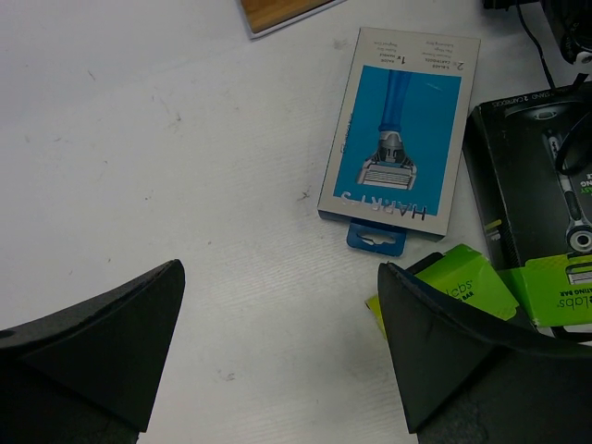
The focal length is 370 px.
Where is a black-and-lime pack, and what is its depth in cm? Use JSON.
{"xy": [529, 141], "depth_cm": 28.7}
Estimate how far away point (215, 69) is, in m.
0.406
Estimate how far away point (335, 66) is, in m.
0.384
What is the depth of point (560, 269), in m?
0.267
